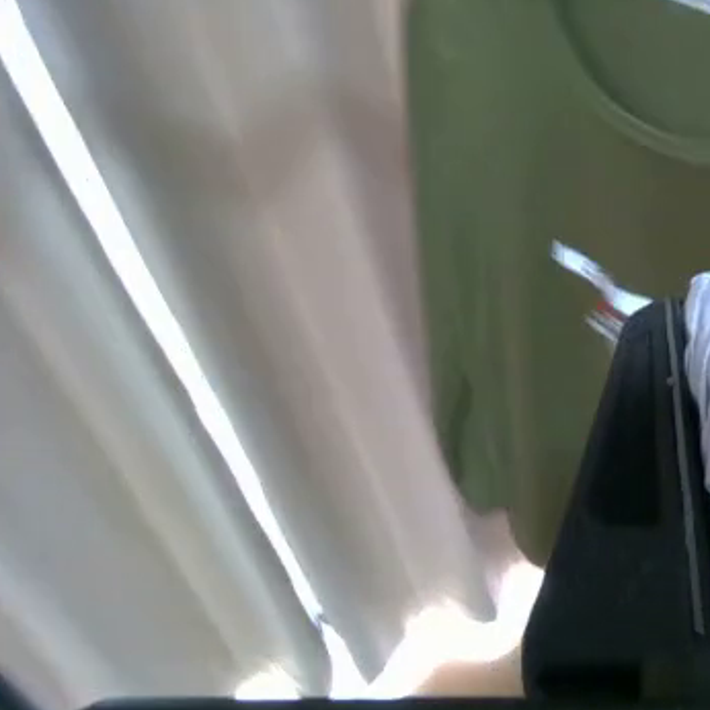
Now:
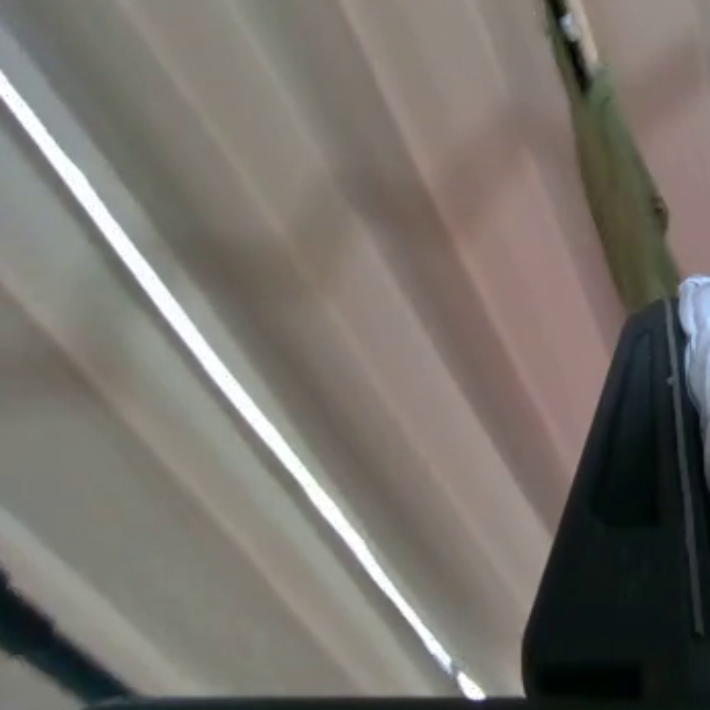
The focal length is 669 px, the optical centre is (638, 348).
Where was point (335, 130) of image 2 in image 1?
[321, 30]
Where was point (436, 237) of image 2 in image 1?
[406, 173]
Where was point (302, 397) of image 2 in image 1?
[218, 310]
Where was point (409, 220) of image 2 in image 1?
[381, 148]
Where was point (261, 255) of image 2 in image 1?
[205, 145]
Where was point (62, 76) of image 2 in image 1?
out of view
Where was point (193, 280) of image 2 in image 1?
[118, 154]
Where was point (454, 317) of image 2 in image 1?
[406, 262]
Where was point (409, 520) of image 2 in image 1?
[307, 463]
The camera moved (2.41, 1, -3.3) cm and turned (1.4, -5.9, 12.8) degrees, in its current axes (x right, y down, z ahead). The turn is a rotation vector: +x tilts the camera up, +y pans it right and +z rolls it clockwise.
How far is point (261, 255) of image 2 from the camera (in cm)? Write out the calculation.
Same point in image 1: (205, 145)
Lens distortion: small
Without the rotation = (205, 145) rotated by (-1.4, 5.9, -12.8) degrees = (269, 261)
Shift in x = 269 - 261 = 8 px, too small to triangulate
Depth ~ 61.4 cm
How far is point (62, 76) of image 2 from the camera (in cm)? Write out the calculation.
Same point in image 1: out of view, so can't triangulate
Depth ~ 49.9 cm
